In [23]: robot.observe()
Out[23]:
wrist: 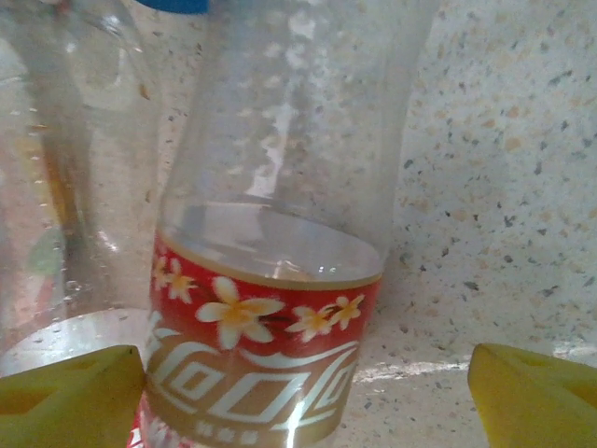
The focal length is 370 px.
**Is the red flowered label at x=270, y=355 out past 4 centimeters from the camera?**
Yes.

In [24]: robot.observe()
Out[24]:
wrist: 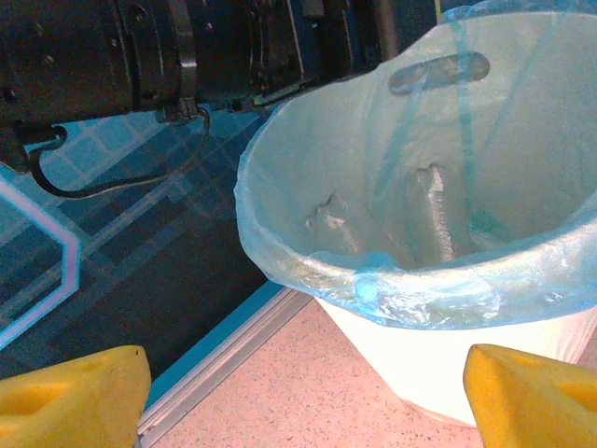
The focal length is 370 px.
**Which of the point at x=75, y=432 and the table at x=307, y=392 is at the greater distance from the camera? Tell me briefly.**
It's the table at x=307, y=392.

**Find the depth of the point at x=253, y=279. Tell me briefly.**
Looks like 60.8 centimeters.

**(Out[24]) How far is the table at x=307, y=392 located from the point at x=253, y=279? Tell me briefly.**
Close to 21.3 centimeters.

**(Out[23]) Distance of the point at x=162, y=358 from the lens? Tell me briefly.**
The camera is 8.8 centimeters from the point at x=162, y=358.

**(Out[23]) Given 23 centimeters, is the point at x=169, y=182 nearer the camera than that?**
Yes.

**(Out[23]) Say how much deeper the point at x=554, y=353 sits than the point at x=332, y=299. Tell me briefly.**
Around 2.6 centimeters deeper.

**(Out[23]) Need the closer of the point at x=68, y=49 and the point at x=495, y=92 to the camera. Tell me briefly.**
That would be the point at x=495, y=92.

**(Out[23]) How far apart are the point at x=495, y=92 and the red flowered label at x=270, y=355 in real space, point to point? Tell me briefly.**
Straight line: 9.6 centimeters.

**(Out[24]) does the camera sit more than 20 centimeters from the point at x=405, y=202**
Yes.

